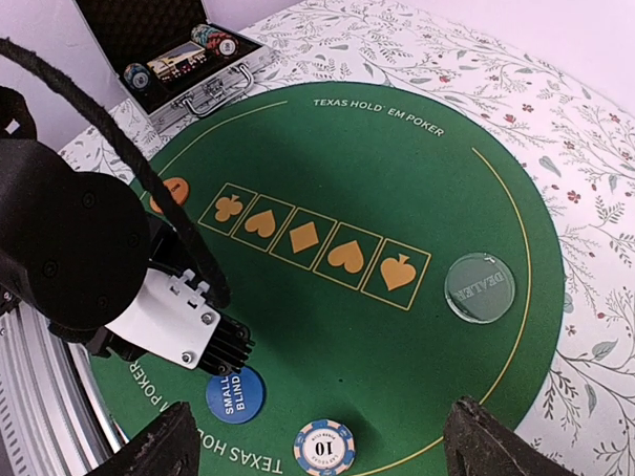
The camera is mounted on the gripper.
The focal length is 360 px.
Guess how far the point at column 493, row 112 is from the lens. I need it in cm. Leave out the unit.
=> 38.2
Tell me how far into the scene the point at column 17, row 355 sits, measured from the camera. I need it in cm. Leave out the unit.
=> 30.1
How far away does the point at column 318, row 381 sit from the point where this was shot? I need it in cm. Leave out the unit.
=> 25.8
